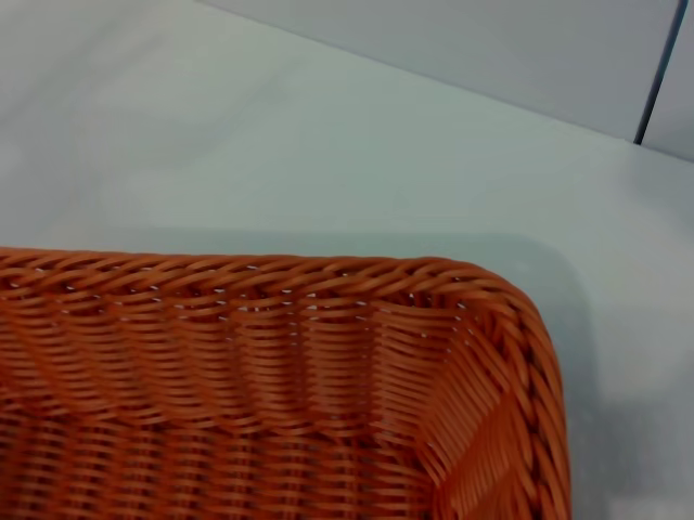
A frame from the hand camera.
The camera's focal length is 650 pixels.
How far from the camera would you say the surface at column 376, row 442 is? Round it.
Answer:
roughly 34 cm
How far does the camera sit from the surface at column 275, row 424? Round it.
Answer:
roughly 34 cm
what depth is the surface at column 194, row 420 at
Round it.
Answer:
roughly 35 cm
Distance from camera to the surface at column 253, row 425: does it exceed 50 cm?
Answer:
no
